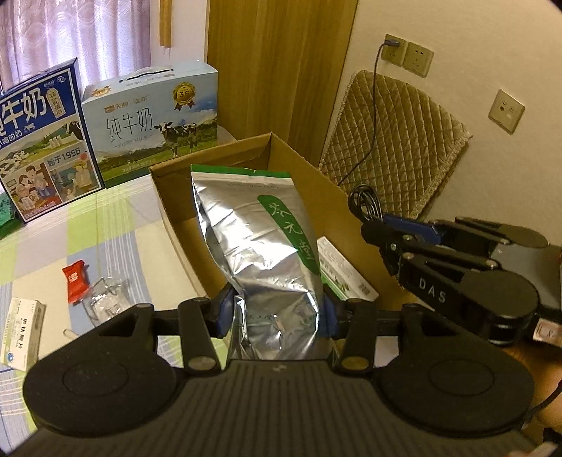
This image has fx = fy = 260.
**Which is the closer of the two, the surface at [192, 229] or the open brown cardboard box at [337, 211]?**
The open brown cardboard box at [337, 211] is in front.

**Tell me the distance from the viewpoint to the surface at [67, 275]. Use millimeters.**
Around 313 millimeters.

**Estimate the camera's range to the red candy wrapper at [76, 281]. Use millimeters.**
Around 308 millimeters.

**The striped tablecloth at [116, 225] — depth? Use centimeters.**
I'd estimate 41.3 centimeters.

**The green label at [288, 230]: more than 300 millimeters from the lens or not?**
No.

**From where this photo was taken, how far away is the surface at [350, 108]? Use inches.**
About 30.3 inches.

